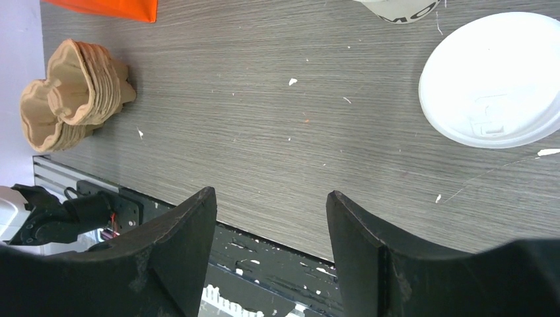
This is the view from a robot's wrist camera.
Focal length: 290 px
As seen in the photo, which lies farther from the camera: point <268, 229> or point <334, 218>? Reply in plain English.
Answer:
Point <268, 229>.
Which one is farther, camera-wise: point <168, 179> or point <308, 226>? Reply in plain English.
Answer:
Point <168, 179>, it's more distant.
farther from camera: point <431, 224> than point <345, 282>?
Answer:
Yep.
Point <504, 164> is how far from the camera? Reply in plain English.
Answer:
0.228 m.
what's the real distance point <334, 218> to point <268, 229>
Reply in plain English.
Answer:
approx 0.233 m
